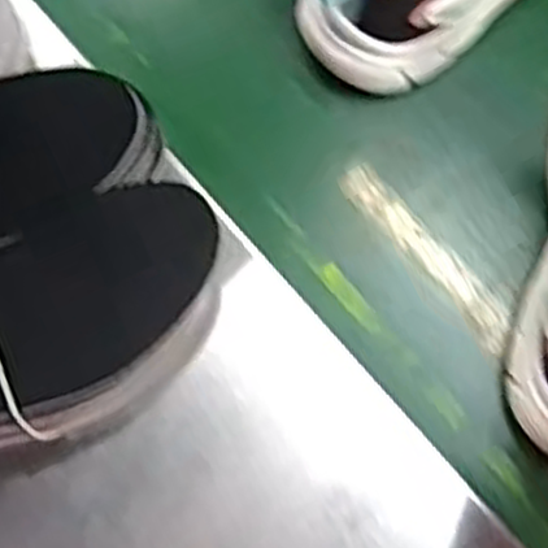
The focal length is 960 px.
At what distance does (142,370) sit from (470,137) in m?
0.22

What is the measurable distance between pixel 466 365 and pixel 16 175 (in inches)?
9.24

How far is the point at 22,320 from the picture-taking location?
0.42 metres

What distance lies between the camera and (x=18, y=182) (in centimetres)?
43.7

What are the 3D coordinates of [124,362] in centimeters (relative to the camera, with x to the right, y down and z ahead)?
(-6.2, 3.6, 41.4)

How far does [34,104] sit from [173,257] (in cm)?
10.0

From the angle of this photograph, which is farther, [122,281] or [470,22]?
[470,22]

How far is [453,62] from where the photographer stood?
0.51 m

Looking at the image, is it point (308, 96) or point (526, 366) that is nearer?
point (526, 366)

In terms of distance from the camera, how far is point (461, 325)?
48.9 centimetres

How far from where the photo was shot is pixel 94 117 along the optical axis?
1.431ft

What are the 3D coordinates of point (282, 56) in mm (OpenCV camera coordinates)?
(4, -121, 527)

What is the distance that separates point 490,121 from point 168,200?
19.2 centimetres

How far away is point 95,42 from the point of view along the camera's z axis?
1.790ft

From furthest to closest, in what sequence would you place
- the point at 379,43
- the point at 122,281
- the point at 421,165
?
the point at 421,165 > the point at 379,43 > the point at 122,281

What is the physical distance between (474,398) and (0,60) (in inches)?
11.17

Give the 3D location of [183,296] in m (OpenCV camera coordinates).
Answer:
(-0.038, 0.009, 0.414)

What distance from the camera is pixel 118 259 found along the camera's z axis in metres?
0.43

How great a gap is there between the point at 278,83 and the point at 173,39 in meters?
0.08

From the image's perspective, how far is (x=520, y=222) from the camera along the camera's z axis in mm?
520

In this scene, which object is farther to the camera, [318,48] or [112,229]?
[318,48]

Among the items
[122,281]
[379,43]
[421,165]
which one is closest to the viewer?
[122,281]

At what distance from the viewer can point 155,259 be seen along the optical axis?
42.2 centimetres
